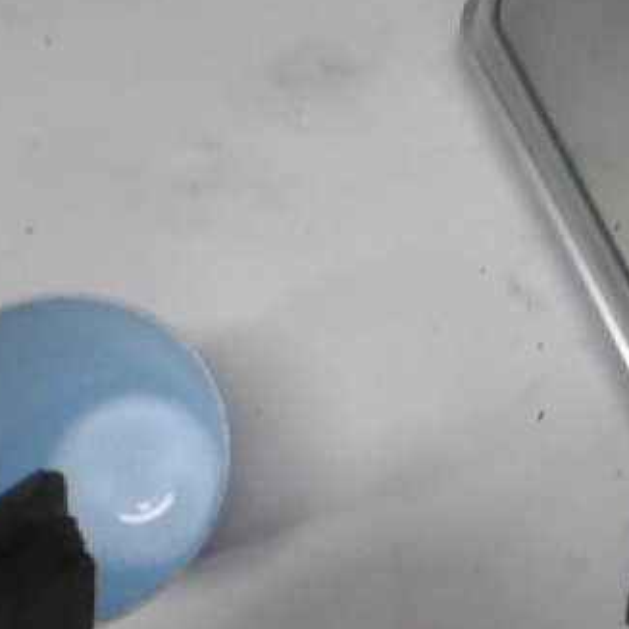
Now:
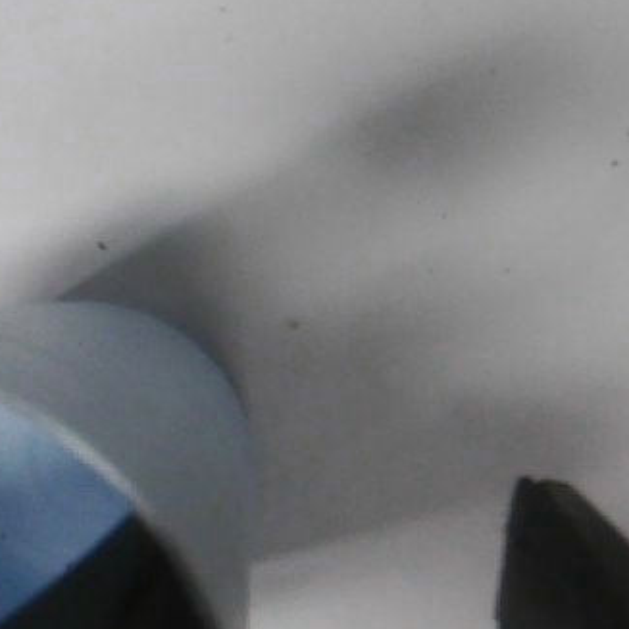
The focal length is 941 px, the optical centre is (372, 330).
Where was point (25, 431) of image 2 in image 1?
[99, 468]
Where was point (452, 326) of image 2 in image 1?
[350, 413]
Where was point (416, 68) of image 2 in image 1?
[332, 279]
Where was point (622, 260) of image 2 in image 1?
[442, 378]
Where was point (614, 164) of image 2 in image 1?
[435, 328]
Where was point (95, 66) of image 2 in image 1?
[162, 275]
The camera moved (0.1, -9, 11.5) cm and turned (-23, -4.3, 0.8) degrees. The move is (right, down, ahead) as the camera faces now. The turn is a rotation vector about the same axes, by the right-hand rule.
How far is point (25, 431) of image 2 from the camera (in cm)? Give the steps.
In image 1: (99, 468)
Lens distortion: small
With the camera's turn undone = (99, 468) rotated by (23, 4.3, -0.8) degrees = (169, 88)
Disparity in y = 88 − 431 = -343 px
Pixels from centre = 88 − 330 = -242 px
Depth = (focal length × move down − pixels from centre × move ahead) / disparity = (941 × (-9) − (-242) × 11.5) / (-343) = (-8469 − (-2783)) / (-343) = -5686 / (-343) = 16.6 cm
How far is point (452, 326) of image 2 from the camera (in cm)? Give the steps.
In image 1: (350, 413)
Lens distortion: small
With the camera's turn undone = (350, 413) rotated by (23, 4.3, -0.8) degrees = (421, 24)
Disparity in y = 24 − 326 = -302 px
Pixels from centre = 24 − 330 = -306 px
Depth = (focal length × move down − pixels from centre × move ahead) / disparity = (941 × (-9) − (-306) × 11.5) / (-302) = (-8469 − (-3519)) / (-302) = -4950 / (-302) = 16.4 cm
